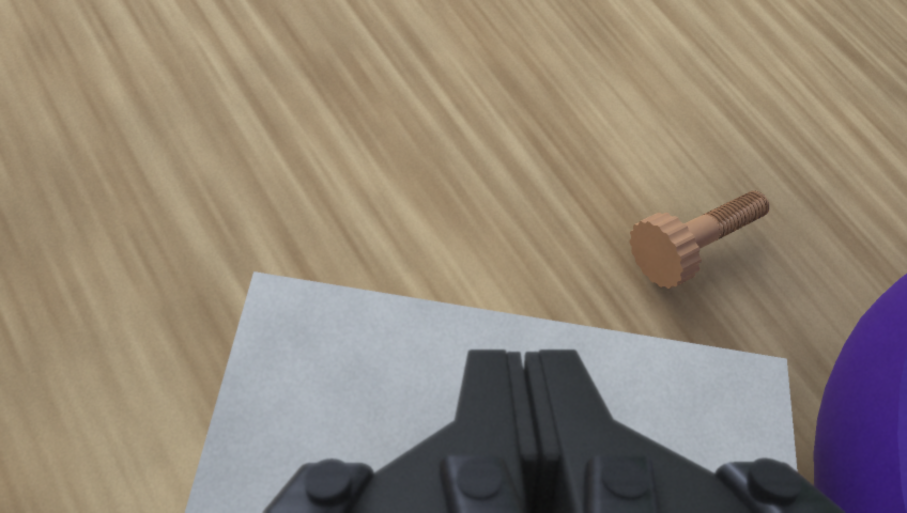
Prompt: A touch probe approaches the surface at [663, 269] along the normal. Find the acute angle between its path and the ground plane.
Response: About 0 deg.

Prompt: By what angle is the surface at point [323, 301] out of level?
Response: About 0 deg.

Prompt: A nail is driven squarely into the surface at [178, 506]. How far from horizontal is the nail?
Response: About 90 deg.

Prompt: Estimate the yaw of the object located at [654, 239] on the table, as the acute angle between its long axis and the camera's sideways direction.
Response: About 27 deg.

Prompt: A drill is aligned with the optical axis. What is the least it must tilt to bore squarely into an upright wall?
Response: About 68 deg.

